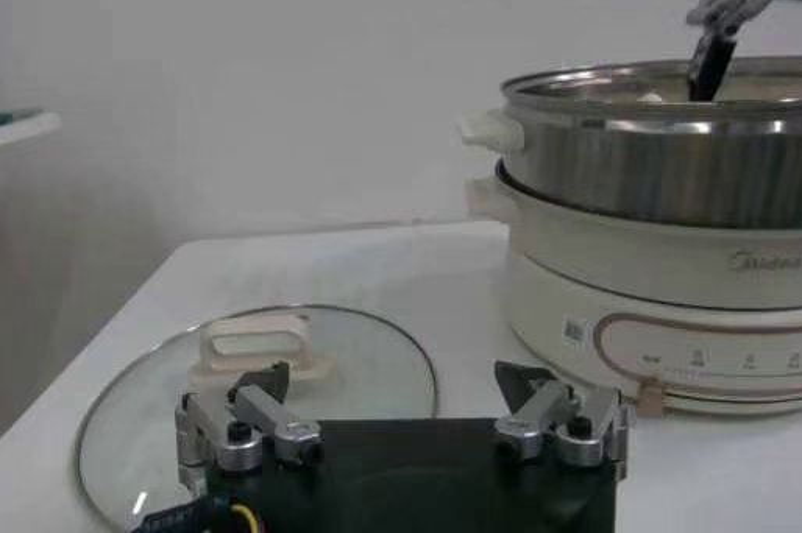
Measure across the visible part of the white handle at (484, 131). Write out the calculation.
Actual span ~ 4.9 cm
Endpoints: (459, 131), (523, 131)
Apparent span = 523 - 459 = 64 px
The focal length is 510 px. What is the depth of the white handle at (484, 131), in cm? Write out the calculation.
Depth = focal length * actual span / apparent span = 510 * 4.9 / 64 = 39.0 cm
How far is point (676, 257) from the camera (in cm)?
31.8
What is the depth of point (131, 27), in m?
0.664
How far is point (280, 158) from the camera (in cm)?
73.0
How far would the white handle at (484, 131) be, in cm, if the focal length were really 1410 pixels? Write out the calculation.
Depth = focal length * actual span / apparent span = 1410 * 4.9 / 64 = 108.0 cm
